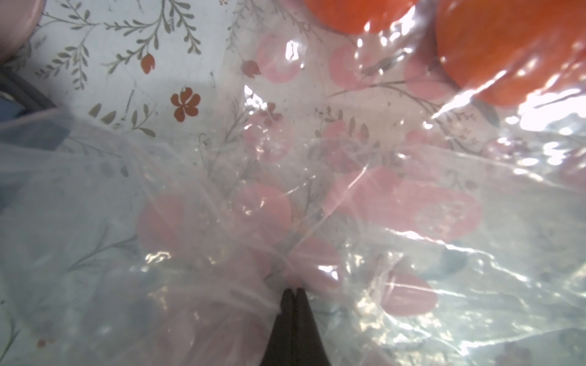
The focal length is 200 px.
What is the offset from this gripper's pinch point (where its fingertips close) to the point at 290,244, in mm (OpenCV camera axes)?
(-1, -22, 5)

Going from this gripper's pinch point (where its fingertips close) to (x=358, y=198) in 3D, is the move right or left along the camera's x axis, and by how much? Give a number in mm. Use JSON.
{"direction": "right", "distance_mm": 32}

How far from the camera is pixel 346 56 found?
0.11m

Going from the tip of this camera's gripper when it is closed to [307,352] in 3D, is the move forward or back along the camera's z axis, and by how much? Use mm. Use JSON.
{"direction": "back", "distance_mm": 34}

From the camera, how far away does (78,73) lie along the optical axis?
0.372 ft

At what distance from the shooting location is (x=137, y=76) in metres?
0.11

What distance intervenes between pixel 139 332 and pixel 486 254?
0.17 meters

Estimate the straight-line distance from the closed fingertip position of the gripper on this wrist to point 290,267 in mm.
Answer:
13

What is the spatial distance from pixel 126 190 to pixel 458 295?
0.558ft

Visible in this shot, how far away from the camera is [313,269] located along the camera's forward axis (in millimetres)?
99

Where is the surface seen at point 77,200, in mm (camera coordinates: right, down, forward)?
(-111, 9, 106)

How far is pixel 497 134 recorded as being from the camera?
10.2cm

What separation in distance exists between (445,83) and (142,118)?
0.16m

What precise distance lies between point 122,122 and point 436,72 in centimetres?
16.7

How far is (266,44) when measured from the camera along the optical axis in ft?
0.37

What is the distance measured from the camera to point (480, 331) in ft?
0.31

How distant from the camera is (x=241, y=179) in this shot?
0.10 meters

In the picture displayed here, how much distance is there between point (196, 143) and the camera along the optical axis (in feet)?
0.35

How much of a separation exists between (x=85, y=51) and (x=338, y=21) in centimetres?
13.9

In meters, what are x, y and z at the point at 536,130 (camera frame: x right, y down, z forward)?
(0.121, -0.025, 0.102)

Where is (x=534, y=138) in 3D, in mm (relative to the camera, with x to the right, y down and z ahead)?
(120, -20, 102)

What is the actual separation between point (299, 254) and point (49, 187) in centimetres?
13.3
